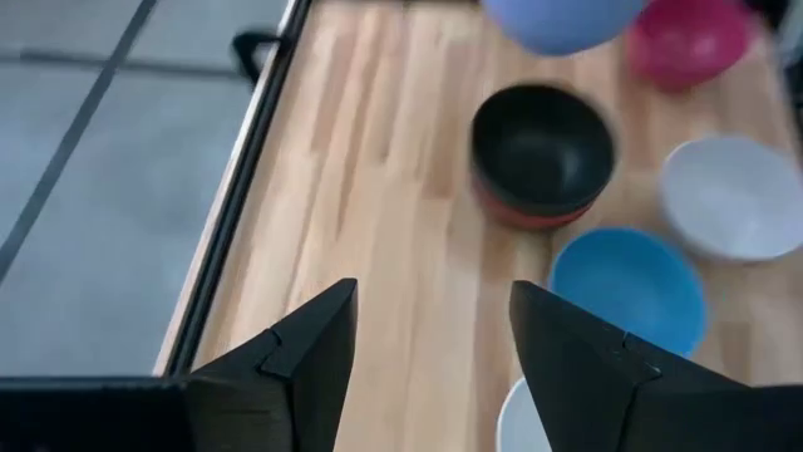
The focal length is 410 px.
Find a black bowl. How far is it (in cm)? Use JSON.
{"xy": [542, 139], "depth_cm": 48.0}
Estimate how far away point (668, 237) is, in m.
0.502
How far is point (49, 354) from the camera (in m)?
1.347
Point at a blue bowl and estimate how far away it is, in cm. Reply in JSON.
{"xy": [622, 275], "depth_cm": 46.3}
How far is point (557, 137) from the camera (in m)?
0.475
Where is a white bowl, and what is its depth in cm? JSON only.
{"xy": [732, 183], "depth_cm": 48.7}
